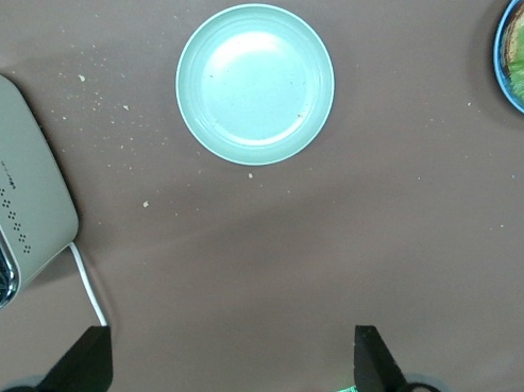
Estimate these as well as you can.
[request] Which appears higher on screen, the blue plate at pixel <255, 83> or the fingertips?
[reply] the blue plate at pixel <255, 83>
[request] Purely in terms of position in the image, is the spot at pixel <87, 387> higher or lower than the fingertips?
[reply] lower
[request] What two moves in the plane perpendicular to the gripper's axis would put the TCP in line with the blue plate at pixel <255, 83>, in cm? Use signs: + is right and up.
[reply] 0.3, 15.2
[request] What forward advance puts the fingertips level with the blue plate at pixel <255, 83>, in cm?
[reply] 37.9
